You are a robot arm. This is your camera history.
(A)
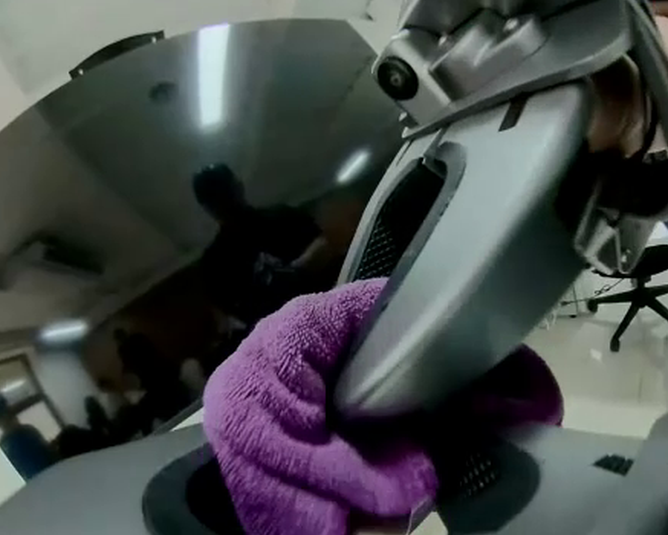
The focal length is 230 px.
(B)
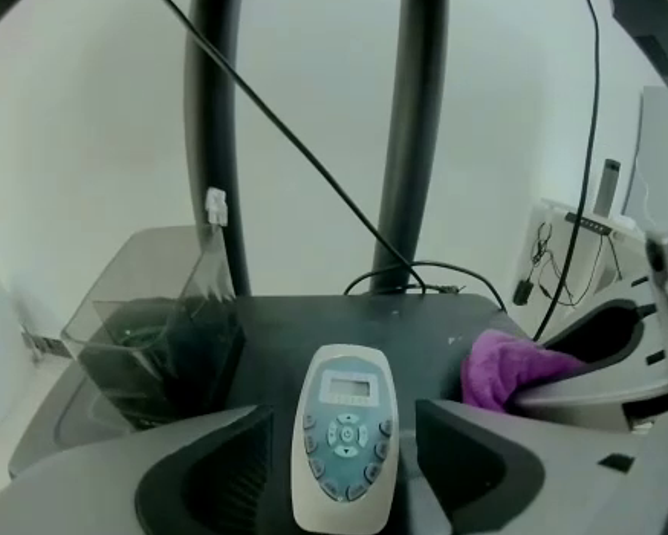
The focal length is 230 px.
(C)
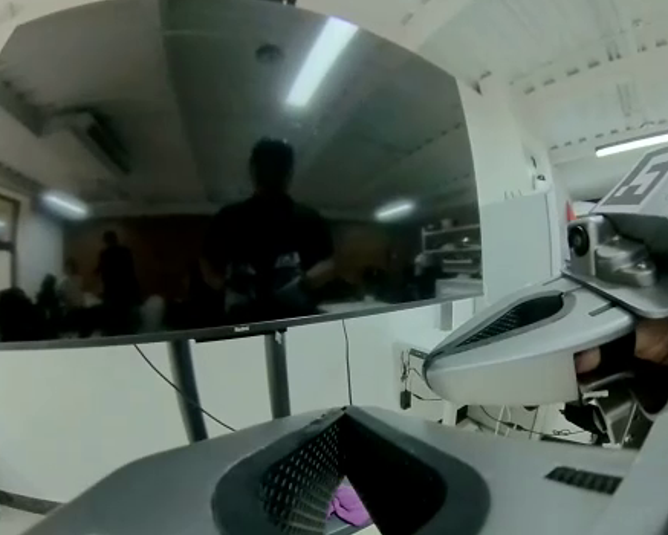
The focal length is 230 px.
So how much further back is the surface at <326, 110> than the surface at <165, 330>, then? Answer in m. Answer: About 0.127m.
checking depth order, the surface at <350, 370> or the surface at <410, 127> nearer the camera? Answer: I'd say the surface at <410, 127>.
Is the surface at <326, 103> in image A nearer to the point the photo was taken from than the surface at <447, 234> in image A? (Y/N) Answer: N
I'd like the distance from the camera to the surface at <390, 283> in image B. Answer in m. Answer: The depth is 0.270m.
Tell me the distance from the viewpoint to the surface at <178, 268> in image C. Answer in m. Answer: 0.306m, roughly.
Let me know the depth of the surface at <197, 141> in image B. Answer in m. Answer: 0.198m, roughly.
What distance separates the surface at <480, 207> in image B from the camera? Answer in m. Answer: That's 0.590m.
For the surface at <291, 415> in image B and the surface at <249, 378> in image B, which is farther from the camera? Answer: The farther one is the surface at <249, 378> in image B.
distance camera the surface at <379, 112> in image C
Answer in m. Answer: That's 0.465m.
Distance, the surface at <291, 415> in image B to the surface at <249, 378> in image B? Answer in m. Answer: That's roughly 0.045m.
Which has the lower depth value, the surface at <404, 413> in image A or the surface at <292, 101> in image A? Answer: The surface at <404, 413> in image A.
